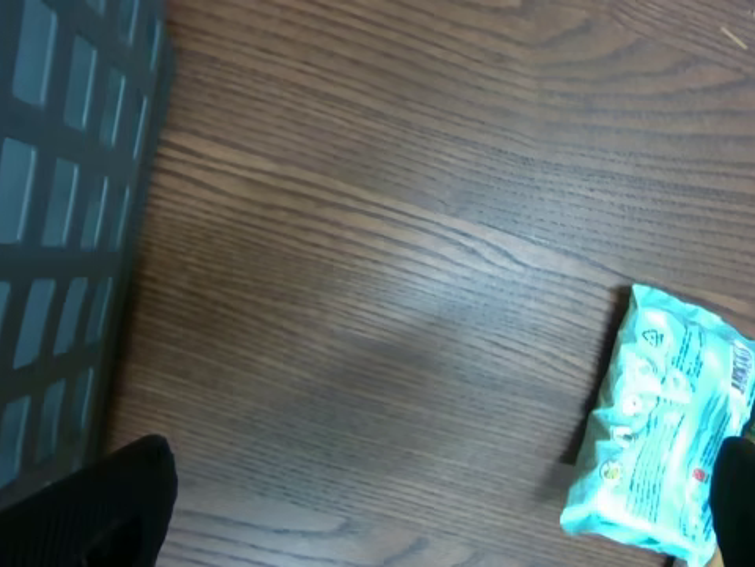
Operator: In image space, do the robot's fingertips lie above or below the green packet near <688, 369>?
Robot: below
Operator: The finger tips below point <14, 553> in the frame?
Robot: no
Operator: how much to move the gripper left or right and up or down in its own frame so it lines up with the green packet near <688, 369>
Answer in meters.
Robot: right by 0.123m, down by 0.074m
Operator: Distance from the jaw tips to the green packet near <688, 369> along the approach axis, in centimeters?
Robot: 13.5cm
